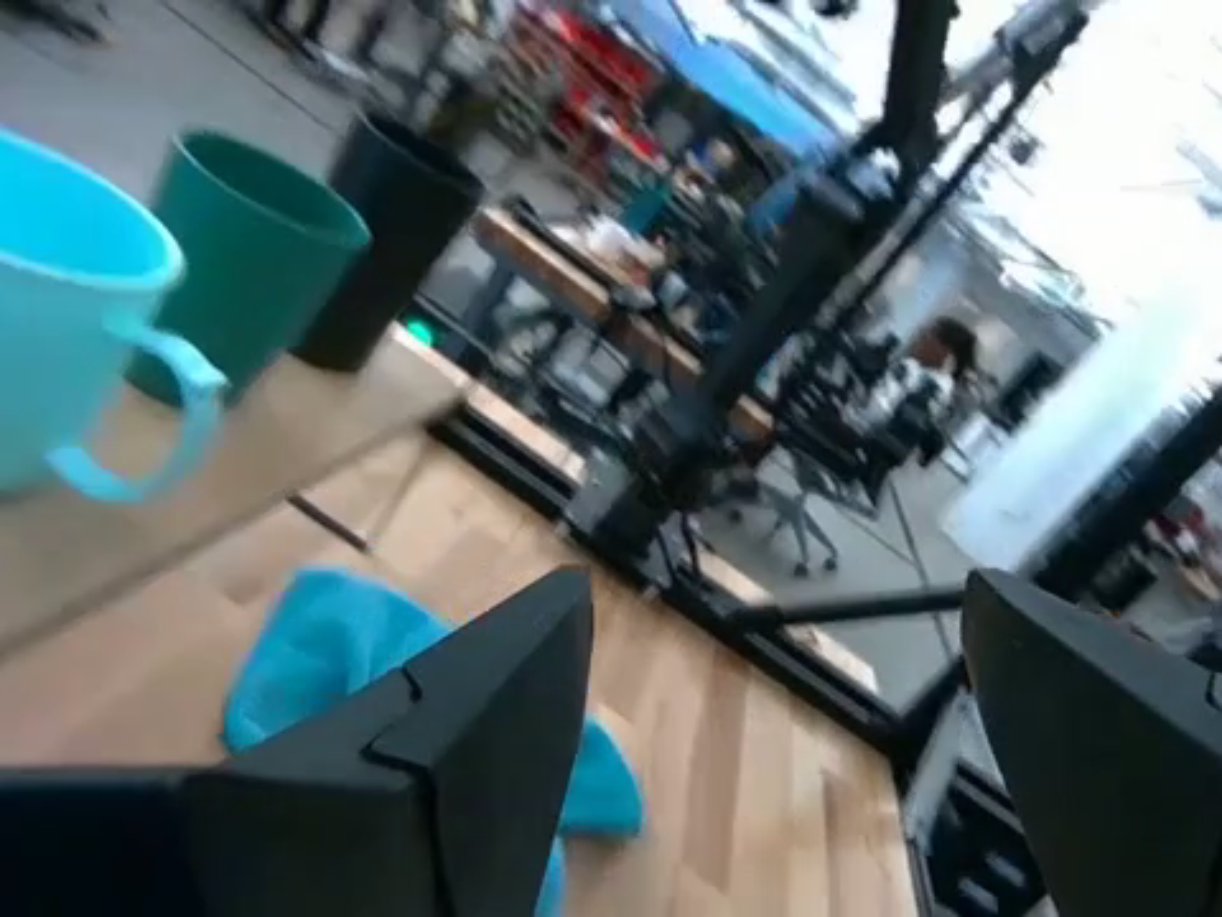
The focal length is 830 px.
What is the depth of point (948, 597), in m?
0.801
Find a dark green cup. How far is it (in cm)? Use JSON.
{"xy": [268, 233], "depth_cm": 31.8}
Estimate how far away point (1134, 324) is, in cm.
487.5
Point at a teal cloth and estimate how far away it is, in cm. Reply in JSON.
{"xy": [347, 627], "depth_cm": 48.0}
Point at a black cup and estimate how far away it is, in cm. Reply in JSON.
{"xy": [411, 187], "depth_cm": 41.7}
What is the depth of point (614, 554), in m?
0.811
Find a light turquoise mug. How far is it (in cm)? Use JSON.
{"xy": [3, 352], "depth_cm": 22.3}
